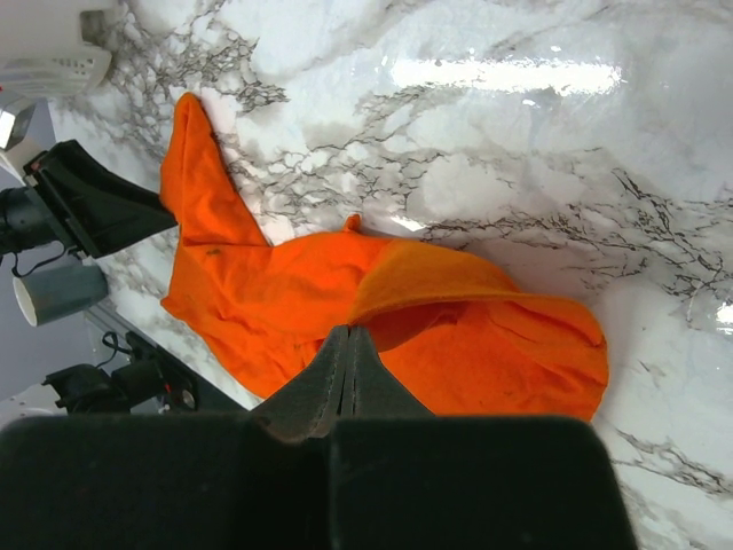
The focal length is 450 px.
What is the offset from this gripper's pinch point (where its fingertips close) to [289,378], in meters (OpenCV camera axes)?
(-0.079, 0.088, 0.328)

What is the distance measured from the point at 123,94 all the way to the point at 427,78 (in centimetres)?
42.6

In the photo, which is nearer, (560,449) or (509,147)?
(560,449)

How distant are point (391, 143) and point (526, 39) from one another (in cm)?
10.9

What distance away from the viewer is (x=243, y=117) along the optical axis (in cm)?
41.1

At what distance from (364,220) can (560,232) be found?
0.491 feet

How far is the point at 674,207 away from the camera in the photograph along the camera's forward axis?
0.743 feet

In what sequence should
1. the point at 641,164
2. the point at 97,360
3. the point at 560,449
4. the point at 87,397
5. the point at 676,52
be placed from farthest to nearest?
the point at 97,360 > the point at 87,397 > the point at 641,164 > the point at 676,52 > the point at 560,449

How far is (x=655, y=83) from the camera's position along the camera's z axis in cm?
21.6

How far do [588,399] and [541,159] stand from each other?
0.146 m

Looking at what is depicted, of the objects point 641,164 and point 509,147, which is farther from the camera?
point 509,147

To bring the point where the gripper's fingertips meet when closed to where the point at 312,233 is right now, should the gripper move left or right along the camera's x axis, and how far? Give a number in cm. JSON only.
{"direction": "left", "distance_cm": 4.5}

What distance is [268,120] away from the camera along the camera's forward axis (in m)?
0.392

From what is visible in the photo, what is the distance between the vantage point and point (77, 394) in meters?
0.584

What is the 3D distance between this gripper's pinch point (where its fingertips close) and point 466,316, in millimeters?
166

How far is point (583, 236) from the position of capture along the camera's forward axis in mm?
258

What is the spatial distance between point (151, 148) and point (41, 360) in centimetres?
56.8

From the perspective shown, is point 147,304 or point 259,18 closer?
point 259,18

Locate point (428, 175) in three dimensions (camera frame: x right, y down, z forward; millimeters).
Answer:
(41, -70, 310)

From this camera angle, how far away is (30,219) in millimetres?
421

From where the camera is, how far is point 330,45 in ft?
1.079

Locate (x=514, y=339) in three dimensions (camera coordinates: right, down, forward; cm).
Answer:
(9.1, 3.9, 28.0)

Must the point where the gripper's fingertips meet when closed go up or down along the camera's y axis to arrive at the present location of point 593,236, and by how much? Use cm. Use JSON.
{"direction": "up", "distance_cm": 4.3}

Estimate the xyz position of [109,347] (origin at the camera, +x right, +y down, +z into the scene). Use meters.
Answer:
(-0.480, 0.130, 0.822)

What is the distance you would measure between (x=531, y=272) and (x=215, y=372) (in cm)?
45.7

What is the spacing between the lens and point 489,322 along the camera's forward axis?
0.292 m

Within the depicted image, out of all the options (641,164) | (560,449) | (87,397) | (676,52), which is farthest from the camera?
(87,397)
